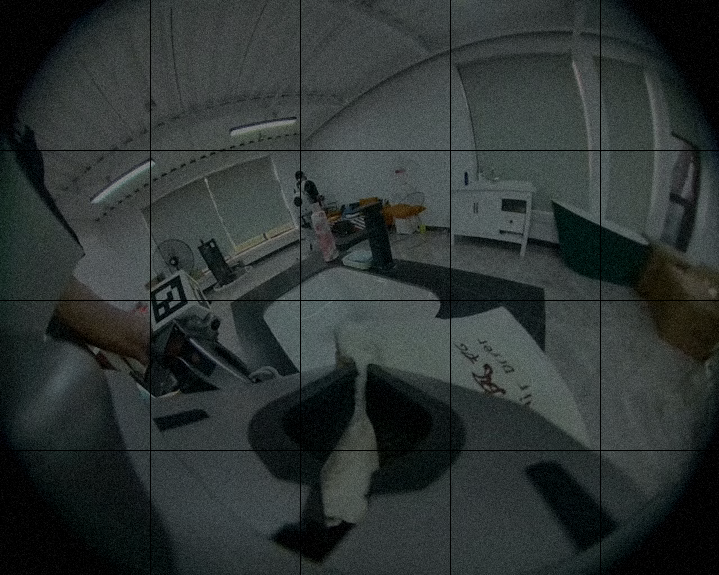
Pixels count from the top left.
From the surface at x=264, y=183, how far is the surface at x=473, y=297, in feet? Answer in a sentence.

The direct distance between the surface at x=264, y=183 and the surface at x=473, y=297 works out to 16.9 feet.

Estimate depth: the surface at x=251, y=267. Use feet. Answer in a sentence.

In this image, the depth of the surface at x=251, y=267 is roughly 7.4 feet.

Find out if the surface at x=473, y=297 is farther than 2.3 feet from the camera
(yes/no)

No.

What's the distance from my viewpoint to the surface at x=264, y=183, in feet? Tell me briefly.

The scene depth at the surface at x=264, y=183 is 12.2 feet.

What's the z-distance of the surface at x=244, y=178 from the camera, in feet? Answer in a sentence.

The distance from the camera to the surface at x=244, y=178 is 11.0 feet.

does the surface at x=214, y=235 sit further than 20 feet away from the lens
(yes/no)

No.

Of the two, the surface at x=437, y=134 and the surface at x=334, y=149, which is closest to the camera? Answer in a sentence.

Comparing how far the surface at x=437, y=134 and the surface at x=334, y=149 are from the camera, the nearer is the surface at x=437, y=134.

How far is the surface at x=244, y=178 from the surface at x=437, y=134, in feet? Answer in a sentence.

The surface at x=244, y=178 and the surface at x=437, y=134 are 14.3 feet apart.

